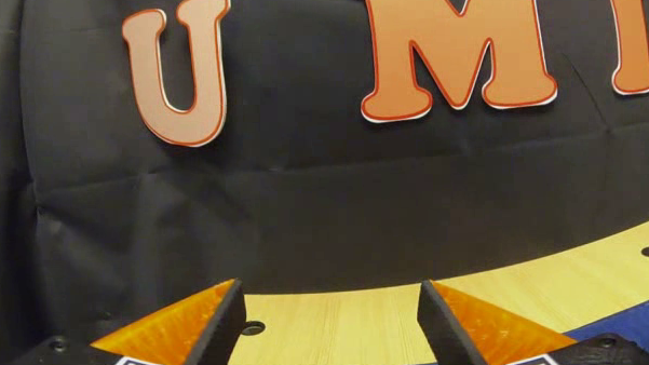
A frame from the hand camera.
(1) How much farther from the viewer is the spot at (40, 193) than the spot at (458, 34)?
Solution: It's 13.0 centimetres deeper.
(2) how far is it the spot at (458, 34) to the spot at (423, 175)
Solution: It's about 28.4 centimetres.
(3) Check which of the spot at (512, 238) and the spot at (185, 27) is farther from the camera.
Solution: That's the spot at (512, 238).
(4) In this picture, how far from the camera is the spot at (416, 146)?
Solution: Roughly 57.6 centimetres from the viewpoint.
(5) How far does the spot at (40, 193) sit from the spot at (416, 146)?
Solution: My estimate is 83.1 centimetres.
